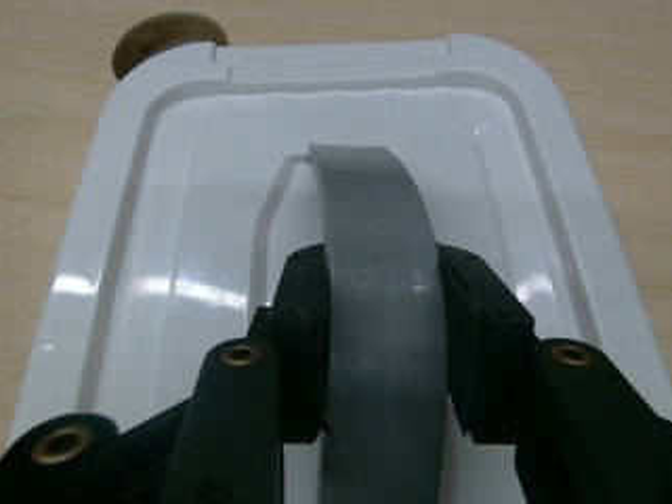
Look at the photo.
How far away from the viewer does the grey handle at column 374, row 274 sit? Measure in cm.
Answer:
~8.8 centimetres.
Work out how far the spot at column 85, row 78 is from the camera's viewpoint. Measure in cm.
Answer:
~19.2 centimetres.
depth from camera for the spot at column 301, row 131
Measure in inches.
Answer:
~6.9 inches.
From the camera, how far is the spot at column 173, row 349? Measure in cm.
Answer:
~14.2 centimetres.
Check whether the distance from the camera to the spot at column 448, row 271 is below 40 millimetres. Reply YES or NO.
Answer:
NO.
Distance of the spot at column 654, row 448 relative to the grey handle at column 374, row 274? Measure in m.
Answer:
~0.050 metres.
